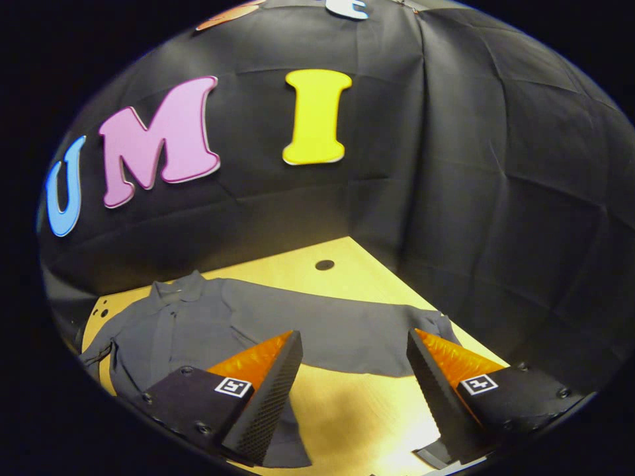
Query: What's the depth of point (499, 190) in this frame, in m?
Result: I'd estimate 0.42 m.
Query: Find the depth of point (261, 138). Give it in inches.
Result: Somewhere near 19 in.
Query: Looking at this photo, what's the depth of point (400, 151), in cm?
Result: Close to 63 cm.
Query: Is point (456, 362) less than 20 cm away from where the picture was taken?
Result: yep
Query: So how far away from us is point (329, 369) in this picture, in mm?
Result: 271 mm.
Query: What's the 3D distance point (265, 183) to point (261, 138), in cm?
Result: Straight line: 14 cm.
